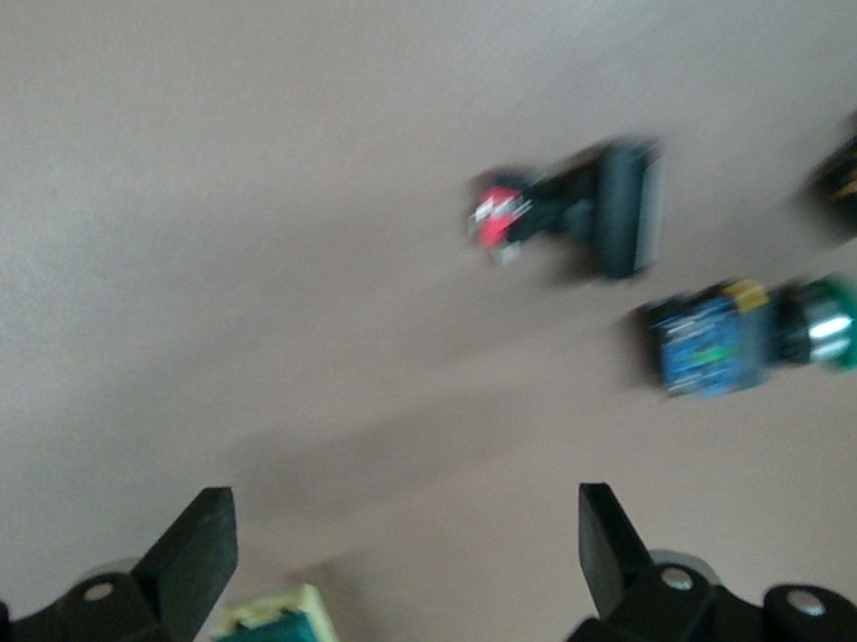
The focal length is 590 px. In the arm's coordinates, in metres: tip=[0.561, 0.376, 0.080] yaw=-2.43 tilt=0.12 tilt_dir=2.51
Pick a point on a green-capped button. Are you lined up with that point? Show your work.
Green-capped button: pixel (751, 334)
Going straight down, the gripper lands at: (413, 378)
Gap right in the picture ~ 0.129 m
Gap up in the picture ~ 0.025 m
Picture right, in the arm's axes = (cos(yaw), sin(yaw)) = (cos(-2.43), sin(-2.43)) = (-0.757, -0.653)
Picture up, in the arm's axes = (-sin(yaw), cos(yaw)) = (0.653, -0.757)
Move = gap right * picture right + gap up * picture up = 0.129 * (-0.757, -0.653) + 0.025 * (0.653, -0.757) = (-0.081, -0.103) m
New position = tip + move = (0.561, 0.376) + (-0.081, -0.103) = (0.480, 0.273) m
Distance to move = sqrt((-0.081)**2 + (-0.103)**2) = 0.131 m
Lined up (within 0.02 m)? 0.131 >= 0.02, so no
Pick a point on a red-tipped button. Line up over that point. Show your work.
Red-tipped button: pixel (570, 212)
Going straight down, the gripper lands at: (413, 378)
Gap right in the picture ~ 0.059 m
Gap up in the picture ~ 0.072 m
Picture right, in the arm's axes = (cos(yaw), sin(yaw)) = (cos(-2.43), sin(-2.43)) = (-0.757, -0.653)
Picture up, in the arm's axes = (-sin(yaw), cos(yaw)) = (0.653, -0.757)
Move = gap right * picture right + gap up * picture up = 0.059 * (-0.757, -0.653) + 0.072 * (0.653, -0.757) = (0.002, -0.093) m
New position = tip + move = (0.561, 0.376) + (0.002, -0.093) = (0.563, 0.283) m
Distance to move = sqrt(0.002**2 + (-0.093)**2) = 0.093 m
Lined up before moving (within 0.02 m)? 0.093 >= 0.02, so no
